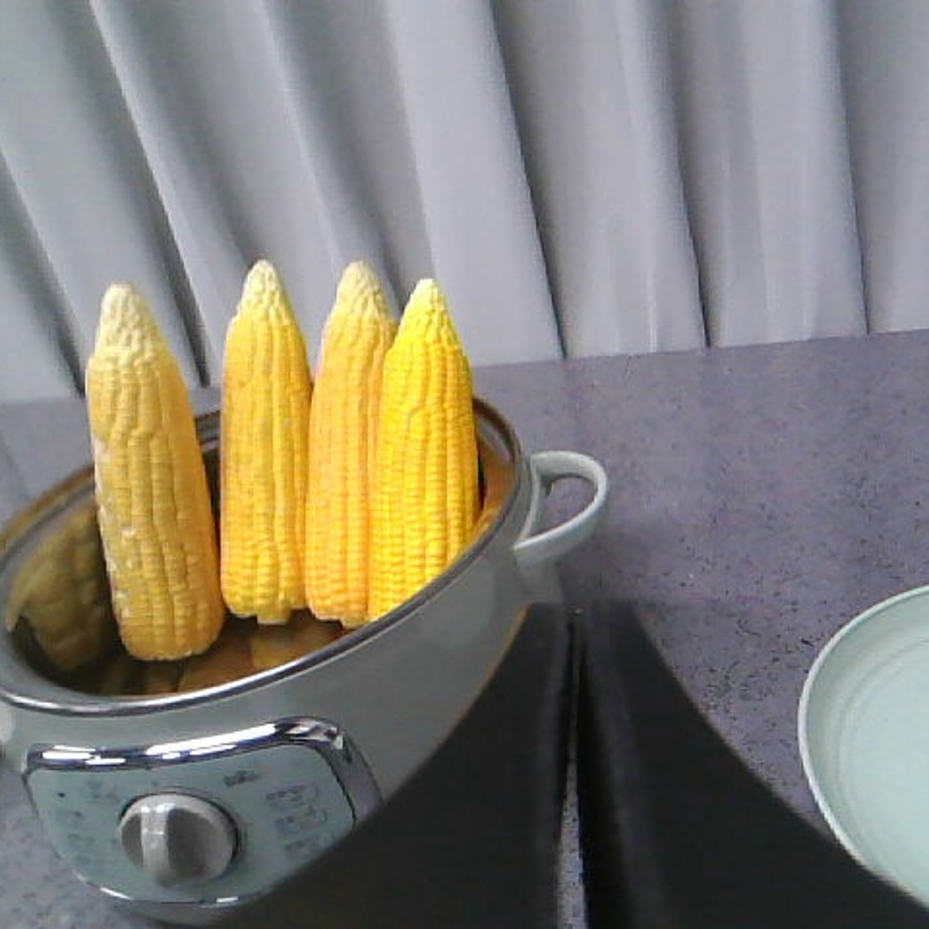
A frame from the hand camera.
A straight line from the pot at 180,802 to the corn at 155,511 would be 156 mm long.
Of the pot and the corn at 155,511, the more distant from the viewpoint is the corn.
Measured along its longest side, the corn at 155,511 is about 172 mm.
